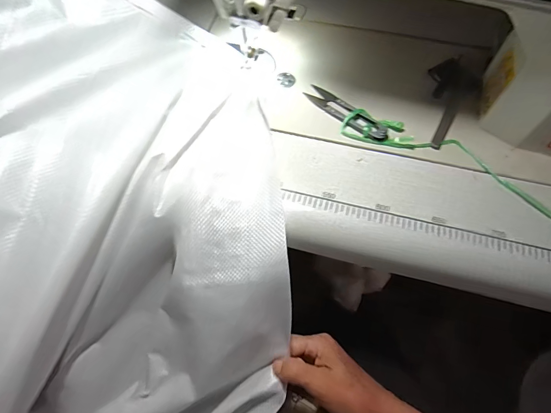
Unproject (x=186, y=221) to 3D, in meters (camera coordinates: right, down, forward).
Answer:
(-0.082, 0.014, 0.328)

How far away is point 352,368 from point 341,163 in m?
0.19

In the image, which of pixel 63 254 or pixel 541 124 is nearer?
pixel 63 254

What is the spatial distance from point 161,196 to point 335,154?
0.17 meters

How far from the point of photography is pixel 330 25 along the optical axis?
17.68 inches

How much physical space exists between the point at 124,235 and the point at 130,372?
172 mm

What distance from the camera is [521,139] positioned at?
1.150 feet

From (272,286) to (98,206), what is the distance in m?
0.16

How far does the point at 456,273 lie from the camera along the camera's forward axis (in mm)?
316

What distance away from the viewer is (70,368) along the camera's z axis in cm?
38.4

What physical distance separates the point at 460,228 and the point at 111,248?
319 mm

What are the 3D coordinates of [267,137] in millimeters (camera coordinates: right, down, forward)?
(-8, -69, 358)

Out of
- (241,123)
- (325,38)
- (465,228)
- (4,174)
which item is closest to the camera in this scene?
(4,174)

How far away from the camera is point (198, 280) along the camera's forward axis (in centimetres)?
31.6

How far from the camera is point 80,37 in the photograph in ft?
1.04

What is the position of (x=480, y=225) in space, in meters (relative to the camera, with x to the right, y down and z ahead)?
(0.182, 0.017, 0.324)

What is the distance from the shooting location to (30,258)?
271 millimetres

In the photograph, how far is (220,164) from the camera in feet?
1.13

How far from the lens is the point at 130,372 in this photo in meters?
0.40

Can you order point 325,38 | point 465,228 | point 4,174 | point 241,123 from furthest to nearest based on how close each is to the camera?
point 325,38 → point 241,123 → point 465,228 → point 4,174

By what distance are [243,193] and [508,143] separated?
0.877ft

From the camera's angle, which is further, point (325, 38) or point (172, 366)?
point (325, 38)

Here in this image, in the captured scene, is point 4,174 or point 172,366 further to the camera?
point 172,366
